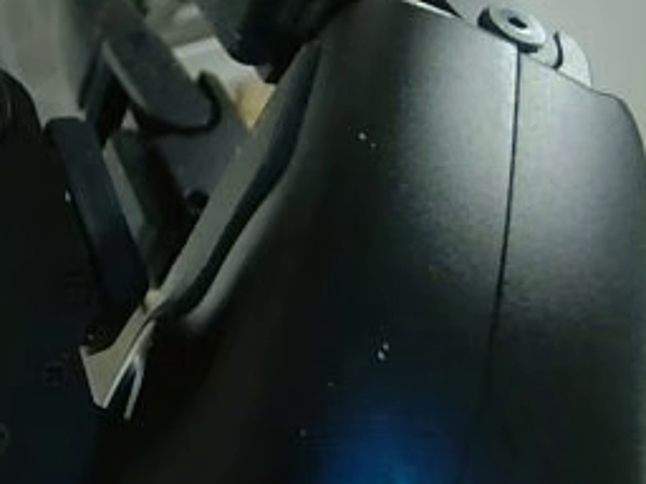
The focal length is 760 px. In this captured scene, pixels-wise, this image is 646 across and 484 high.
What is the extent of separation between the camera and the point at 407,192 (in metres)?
0.069

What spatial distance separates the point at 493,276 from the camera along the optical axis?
0.069 meters

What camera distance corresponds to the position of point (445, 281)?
67 mm

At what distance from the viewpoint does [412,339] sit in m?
0.064

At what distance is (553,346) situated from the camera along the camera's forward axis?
6.9 centimetres

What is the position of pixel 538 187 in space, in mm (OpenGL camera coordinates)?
(19, 5, -75)

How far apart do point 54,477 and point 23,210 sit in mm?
27

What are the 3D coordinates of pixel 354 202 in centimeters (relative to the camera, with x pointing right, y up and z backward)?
(0.2, 0.3, -6.7)

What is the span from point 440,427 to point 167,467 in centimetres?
2.1

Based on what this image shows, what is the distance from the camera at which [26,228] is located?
0.075m

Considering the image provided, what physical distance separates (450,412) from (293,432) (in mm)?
12

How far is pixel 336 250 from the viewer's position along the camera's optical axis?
0.213 ft

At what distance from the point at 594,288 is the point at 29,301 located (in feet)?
0.167

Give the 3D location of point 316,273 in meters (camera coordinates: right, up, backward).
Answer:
(-0.001, -0.003, -0.064)

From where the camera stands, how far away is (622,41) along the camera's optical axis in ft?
11.596

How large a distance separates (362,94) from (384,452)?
31 mm

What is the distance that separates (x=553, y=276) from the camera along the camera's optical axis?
0.072 metres

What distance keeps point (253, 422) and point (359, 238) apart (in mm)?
17
